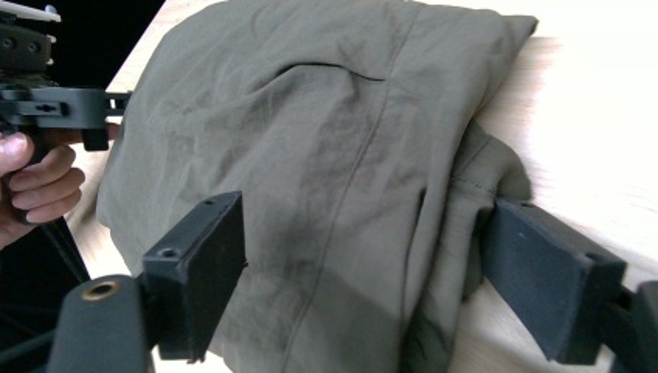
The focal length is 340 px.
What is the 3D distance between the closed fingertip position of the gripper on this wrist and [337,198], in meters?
0.007

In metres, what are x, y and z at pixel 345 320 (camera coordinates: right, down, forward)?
(0.005, 0.038, 0.094)

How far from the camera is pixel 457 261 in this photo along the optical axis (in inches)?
3.48

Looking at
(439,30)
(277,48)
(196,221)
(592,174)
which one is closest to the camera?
(196,221)

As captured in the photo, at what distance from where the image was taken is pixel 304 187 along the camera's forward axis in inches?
4.46

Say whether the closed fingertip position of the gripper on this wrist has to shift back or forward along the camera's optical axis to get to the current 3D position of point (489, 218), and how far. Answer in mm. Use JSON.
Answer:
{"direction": "back", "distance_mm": 27}

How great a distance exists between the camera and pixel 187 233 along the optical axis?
0.223 feet

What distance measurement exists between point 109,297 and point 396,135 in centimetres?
8.7

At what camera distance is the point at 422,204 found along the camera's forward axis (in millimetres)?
96

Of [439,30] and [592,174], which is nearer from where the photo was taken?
[592,174]

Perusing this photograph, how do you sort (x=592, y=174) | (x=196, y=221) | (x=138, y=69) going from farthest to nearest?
(x=138, y=69), (x=592, y=174), (x=196, y=221)

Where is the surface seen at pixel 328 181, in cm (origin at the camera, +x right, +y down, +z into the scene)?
(0.0, -0.2, 11.2)

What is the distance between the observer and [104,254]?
0.837ft

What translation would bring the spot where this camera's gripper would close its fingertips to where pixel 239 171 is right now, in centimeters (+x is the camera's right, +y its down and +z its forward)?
(-4.2, -1.2, 1.4)

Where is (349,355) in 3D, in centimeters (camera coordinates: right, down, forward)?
(0.6, 4.5, 9.1)

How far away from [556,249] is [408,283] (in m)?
0.036

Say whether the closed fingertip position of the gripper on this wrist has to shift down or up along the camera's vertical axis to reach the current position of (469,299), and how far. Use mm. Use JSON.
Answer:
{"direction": "down", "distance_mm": 27}

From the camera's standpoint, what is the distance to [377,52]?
0.125 meters

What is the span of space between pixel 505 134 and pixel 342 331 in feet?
0.275

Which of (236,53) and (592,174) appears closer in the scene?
(592,174)

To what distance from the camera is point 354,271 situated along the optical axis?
0.319 feet

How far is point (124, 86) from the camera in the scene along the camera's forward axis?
43.2 cm

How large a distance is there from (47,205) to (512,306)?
12.34 inches

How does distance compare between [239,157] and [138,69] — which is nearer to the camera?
[239,157]

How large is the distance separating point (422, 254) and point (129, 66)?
512 mm

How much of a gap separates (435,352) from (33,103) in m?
0.258

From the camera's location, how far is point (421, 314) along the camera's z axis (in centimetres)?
9.1
